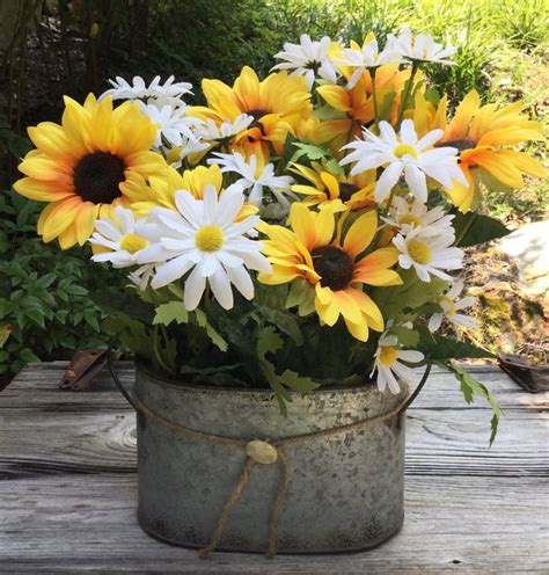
**Question:** Say the depth of the white daisy @ 207,246. I need it in centimetres. Just the number.
**Answer:** 101.2

**Question:** Before I pick it up, is the white daisy @ 207,246 wider than 4 centimeters? True or false?
**Answer:** True.

**Question:** Before I do anything, I need to know how wide the sunflower @ 87,166 is. I need it in centimetres. Just the number.
**Answer:** 12.7

